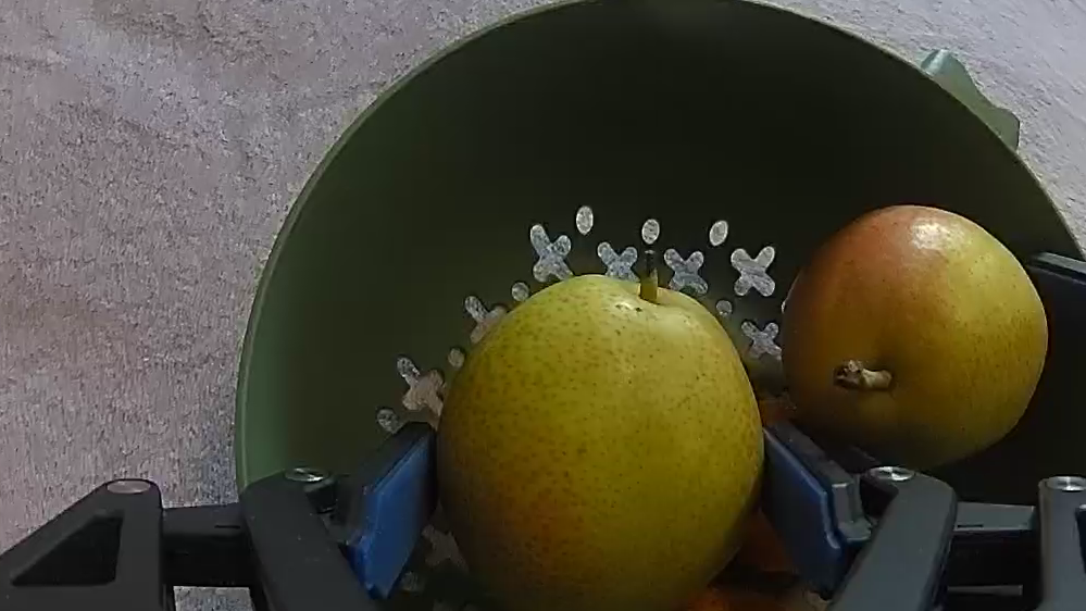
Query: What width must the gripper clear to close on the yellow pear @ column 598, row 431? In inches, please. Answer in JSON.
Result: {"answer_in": 2.1}
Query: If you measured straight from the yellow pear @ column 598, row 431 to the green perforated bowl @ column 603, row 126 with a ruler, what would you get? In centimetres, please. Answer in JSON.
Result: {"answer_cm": 9.9}
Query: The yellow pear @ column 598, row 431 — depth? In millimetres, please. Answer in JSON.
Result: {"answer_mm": 120}
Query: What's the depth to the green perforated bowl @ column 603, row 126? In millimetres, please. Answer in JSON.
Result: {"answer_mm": 201}
